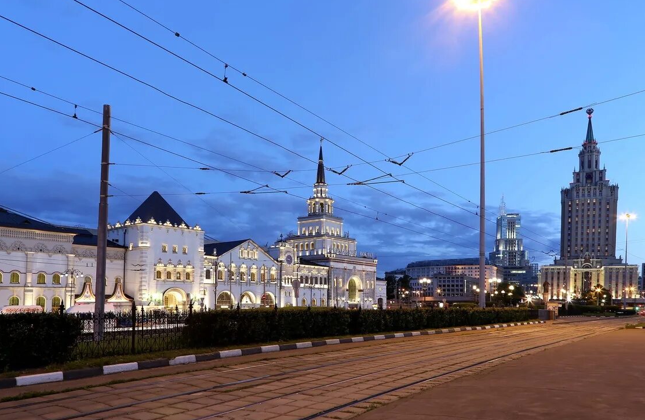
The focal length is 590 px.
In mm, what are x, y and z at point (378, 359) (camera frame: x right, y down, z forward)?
(1602, 4324, 17225)

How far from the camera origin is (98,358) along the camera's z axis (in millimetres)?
15236

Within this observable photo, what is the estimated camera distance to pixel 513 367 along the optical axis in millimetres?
15377

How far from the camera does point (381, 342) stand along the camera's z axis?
24.9m

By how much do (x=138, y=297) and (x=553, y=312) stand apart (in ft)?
134

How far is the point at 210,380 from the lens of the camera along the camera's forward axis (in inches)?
502

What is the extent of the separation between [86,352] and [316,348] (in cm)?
828

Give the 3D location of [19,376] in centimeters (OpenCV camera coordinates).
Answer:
(-620, 340, 1208)

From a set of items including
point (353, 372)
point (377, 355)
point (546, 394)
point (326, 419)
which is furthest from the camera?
point (377, 355)

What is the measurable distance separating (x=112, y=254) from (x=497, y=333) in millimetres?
40406

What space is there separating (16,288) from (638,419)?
49.8 meters

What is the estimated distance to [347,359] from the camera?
1734cm

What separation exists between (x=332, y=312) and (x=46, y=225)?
35223mm

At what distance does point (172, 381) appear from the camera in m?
12.5

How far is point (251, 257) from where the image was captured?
251ft

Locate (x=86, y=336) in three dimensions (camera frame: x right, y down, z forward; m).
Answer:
(-6.38, 3.42, 15.98)

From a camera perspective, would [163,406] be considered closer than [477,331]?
Yes

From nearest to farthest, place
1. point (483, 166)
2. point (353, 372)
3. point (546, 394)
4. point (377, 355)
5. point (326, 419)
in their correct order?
point (326, 419) → point (546, 394) → point (353, 372) → point (377, 355) → point (483, 166)

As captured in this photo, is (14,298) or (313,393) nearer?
(313,393)

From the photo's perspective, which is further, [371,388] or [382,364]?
[382,364]

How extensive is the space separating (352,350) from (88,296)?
22.8 m

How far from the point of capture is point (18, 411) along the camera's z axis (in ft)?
30.3

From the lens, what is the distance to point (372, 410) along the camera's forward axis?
9.37 meters
